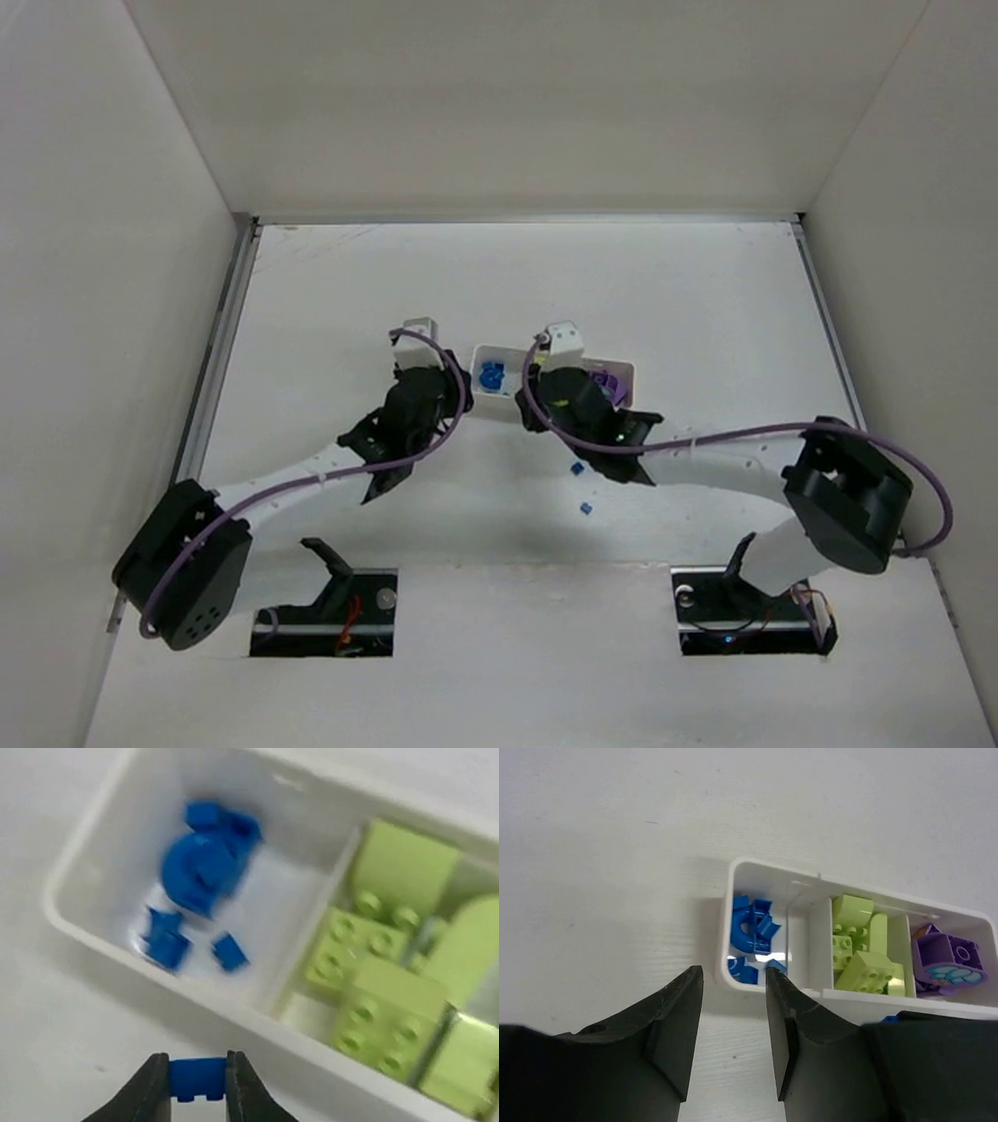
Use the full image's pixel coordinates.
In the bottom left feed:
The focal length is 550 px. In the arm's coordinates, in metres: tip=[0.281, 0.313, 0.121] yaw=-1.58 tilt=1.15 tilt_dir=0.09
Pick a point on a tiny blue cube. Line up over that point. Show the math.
Tiny blue cube: pixel (199, 1078)
Going straight down, the gripper lands at: (199, 1064)
Error right in the image: about 0.002 m
Error up in the image: about -0.005 m
Image right, in the arm's axes = (cos(yaw), sin(yaw)) = (cos(-1.58), sin(-1.58)) = (-0.009, -1.000)
Image up, in the arm's axes = (-sin(yaw), cos(yaw)) = (1.000, -0.009)
Move = error right * image right + error up * image up = 0.002 * (-0.009, -1.000) + (-0.005) * (1.000, -0.009) = (-0.005, -0.002) m
Goal = tip + move = (0.281, 0.313) + (-0.005, -0.002) = (0.276, 0.311) m
Length of the move = sqrt((-0.005)^2 + (-0.002)^2) = 0.005 m
Lined up already (within 0.02 m)? 0.005 < 0.02, so yes
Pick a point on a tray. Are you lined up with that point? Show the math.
Tray: pixel (89, 880)
Going straight down, the gripper lands at: (199, 1064)
Error right in the image: about -0.059 m
Error up in the image: about 0.084 m
Image right, in the arm's axes = (cos(yaw), sin(yaw)) = (cos(-1.58), sin(-1.58)) = (-0.009, -1.000)
Image up, in the arm's axes = (-sin(yaw), cos(yaw)) = (1.000, -0.009)
Move = error right * image right + error up * image up = -0.059 * (-0.009, -1.000) + 0.084 * (1.000, -0.009) = (0.085, 0.058) m
Goal = tip + move = (0.281, 0.313) + (0.085, 0.058) = (0.366, 0.371) m
Length of the move = sqrt(0.085^2 + 0.058^2) = 0.103 m
Lined up (within 0.02 m)? 0.103 >= 0.02, so no
